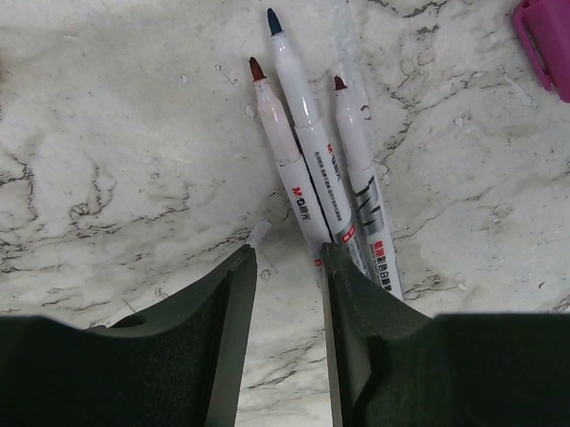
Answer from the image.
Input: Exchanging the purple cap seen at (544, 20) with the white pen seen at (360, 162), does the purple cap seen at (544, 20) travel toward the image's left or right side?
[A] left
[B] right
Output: [A] left
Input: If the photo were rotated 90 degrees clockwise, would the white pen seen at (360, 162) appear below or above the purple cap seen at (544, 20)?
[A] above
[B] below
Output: [A] above
